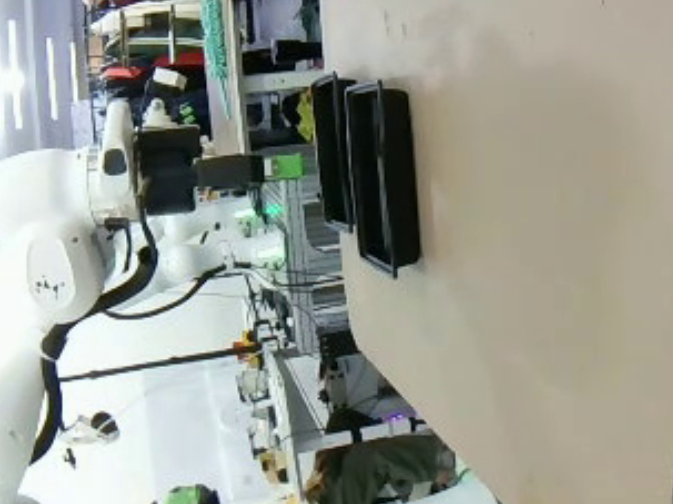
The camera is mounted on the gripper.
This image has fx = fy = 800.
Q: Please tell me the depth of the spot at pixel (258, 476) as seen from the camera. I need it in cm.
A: Around 274.6 cm
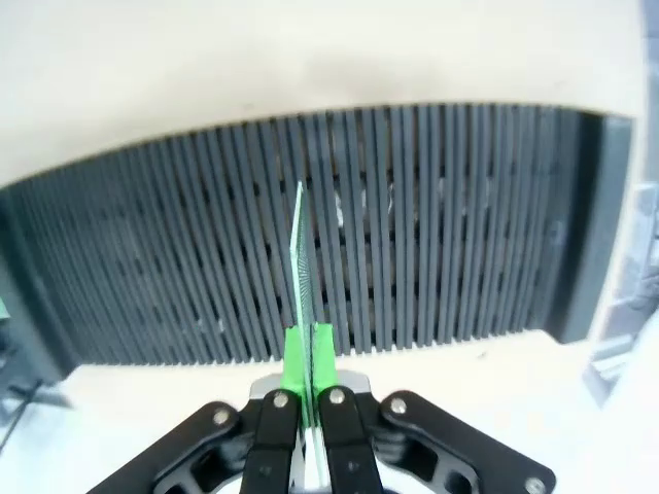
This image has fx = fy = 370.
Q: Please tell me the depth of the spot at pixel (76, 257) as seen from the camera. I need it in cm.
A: Around 23.3 cm
